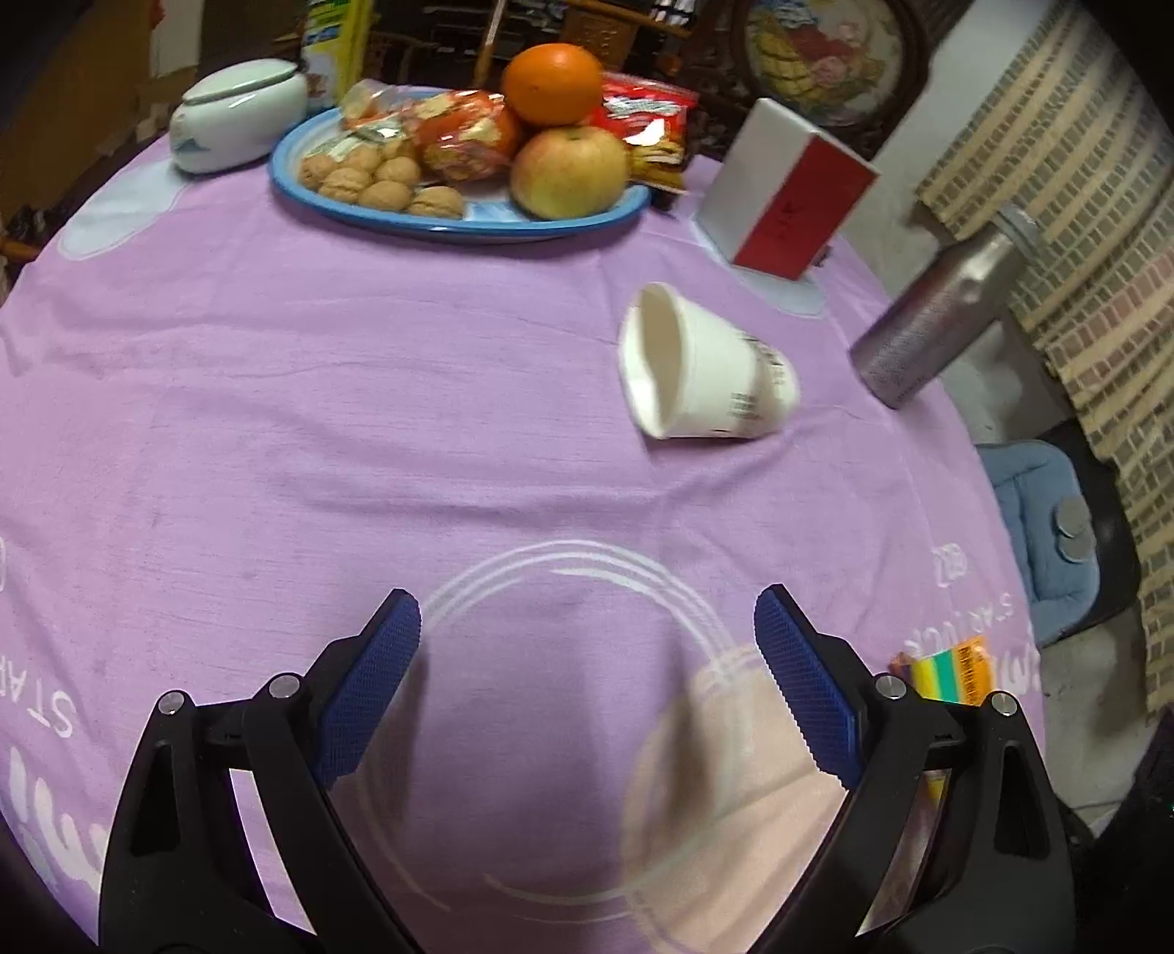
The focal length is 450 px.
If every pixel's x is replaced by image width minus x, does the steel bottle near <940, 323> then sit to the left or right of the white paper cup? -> Left
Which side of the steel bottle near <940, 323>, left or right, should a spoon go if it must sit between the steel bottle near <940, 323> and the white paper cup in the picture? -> Left
